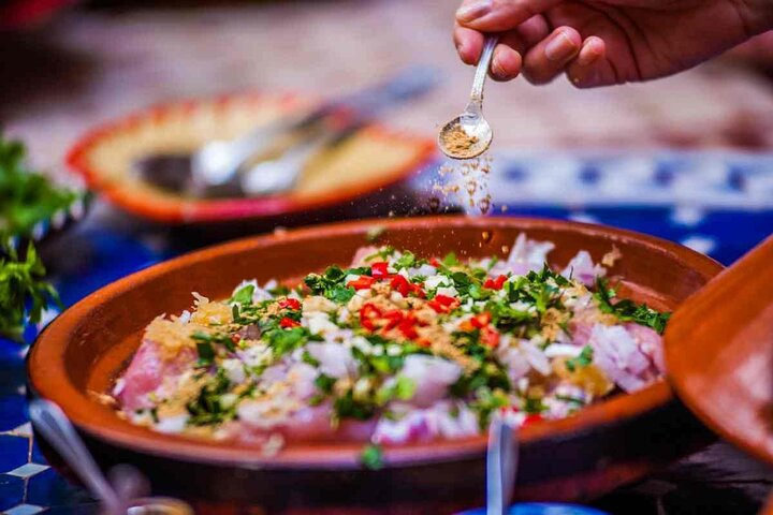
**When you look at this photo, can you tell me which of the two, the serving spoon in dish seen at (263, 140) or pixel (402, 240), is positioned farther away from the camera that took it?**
I think the serving spoon in dish seen at (263, 140).

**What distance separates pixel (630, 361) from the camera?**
Roughly 58.0 cm.

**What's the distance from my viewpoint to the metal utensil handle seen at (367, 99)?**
Estimated at 107.9 cm.

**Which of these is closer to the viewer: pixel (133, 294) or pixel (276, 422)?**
Pixel (276, 422) is closest.

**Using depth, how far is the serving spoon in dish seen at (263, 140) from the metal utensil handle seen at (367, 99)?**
Close to 13.1 cm.

